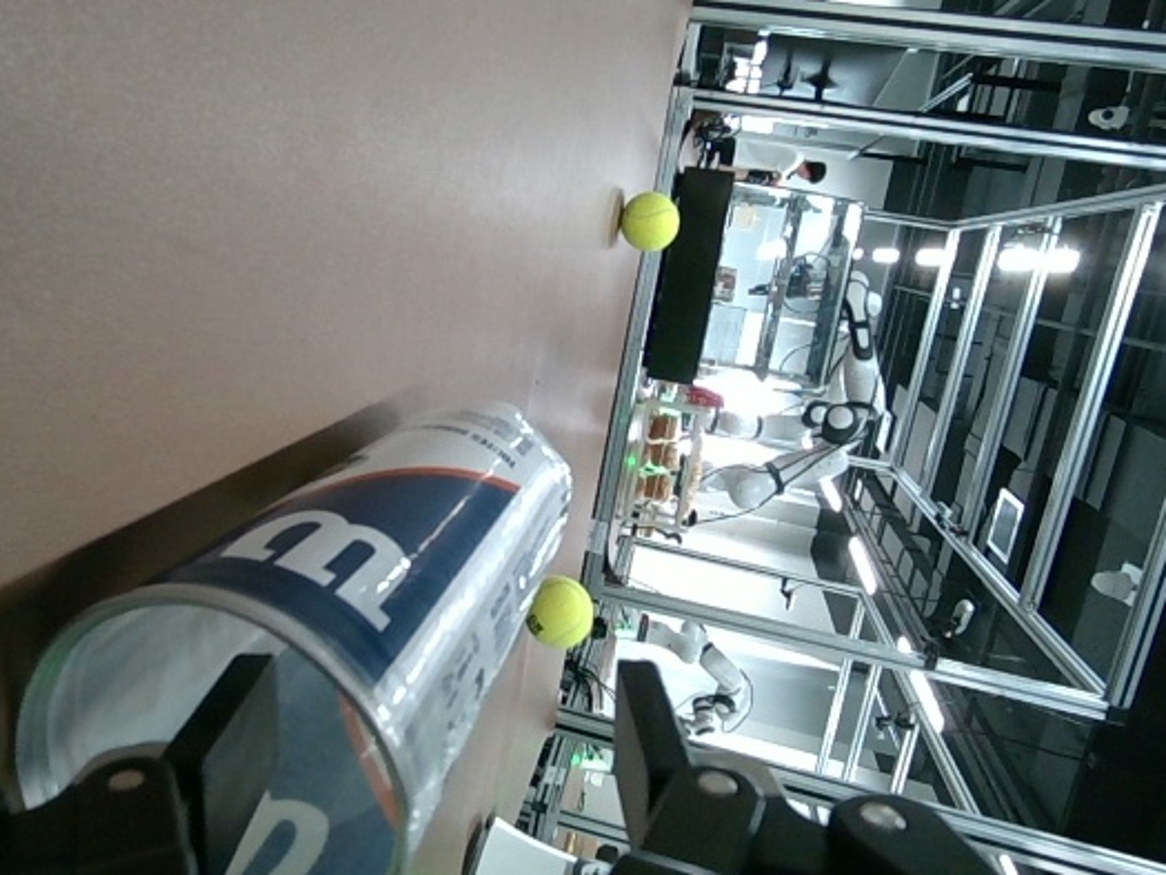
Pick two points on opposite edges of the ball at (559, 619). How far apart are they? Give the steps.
Real size ≈ 6.3 cm
Edge pixels: (548, 642), (578, 582)
Size in pixels = √((578 − 548)² + (642 − 582)²) = 67 px
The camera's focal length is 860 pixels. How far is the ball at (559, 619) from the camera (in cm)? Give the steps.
Distance = focal length × real size ÷ size in pixels = 860 × 6.3 ÷ 67 = 80.9 cm
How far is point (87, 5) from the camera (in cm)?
13.8
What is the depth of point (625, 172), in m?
0.95
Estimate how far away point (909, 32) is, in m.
1.24
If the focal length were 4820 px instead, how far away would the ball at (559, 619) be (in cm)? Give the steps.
Distance = focal length × real size ÷ size in pixels = 4820 × 6.3 ÷ 67 = 453.2 cm
